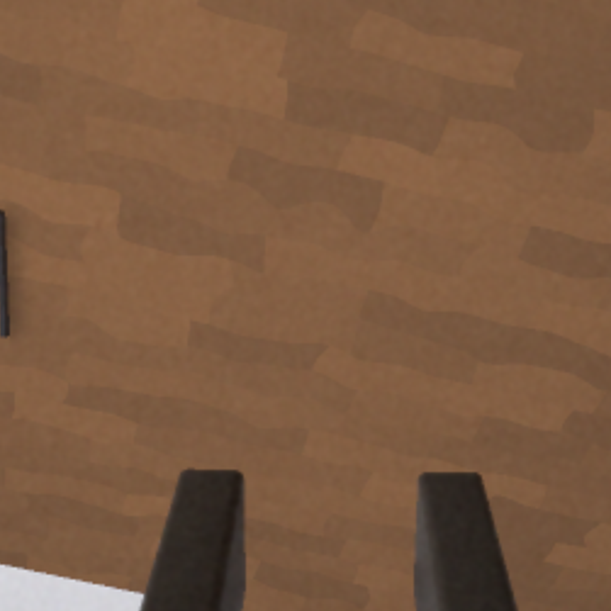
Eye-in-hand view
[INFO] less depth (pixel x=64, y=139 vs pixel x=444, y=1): Pixel x=444, y=1
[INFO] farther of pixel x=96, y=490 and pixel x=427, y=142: Pixel x=96, y=490
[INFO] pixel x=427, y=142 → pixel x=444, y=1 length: 0.038 m
